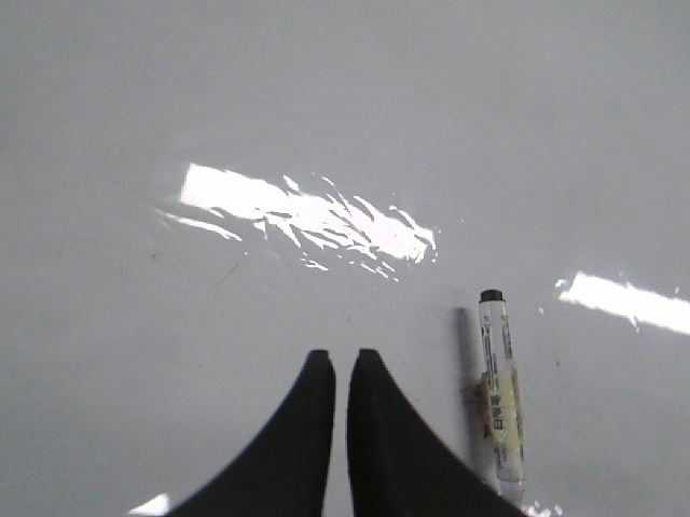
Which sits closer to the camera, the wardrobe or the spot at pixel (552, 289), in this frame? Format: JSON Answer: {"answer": null}
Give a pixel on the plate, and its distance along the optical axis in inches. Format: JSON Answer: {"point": null, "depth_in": null}
